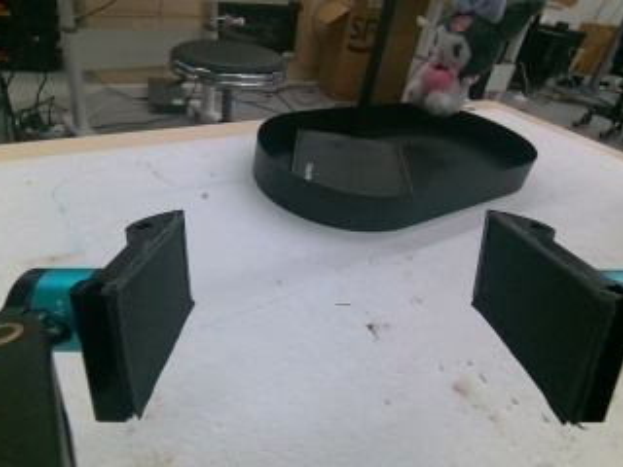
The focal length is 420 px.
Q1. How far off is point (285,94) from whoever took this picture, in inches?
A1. roughly 100.8 inches

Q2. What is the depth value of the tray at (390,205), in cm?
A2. roughly 29.3 centimeters

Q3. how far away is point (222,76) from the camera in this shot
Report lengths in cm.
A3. roughly 103.8 centimeters

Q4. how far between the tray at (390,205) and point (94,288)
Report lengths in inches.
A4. roughly 9.5 inches

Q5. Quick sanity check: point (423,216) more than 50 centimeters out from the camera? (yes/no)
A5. no

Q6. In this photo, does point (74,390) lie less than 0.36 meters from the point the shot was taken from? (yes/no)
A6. yes

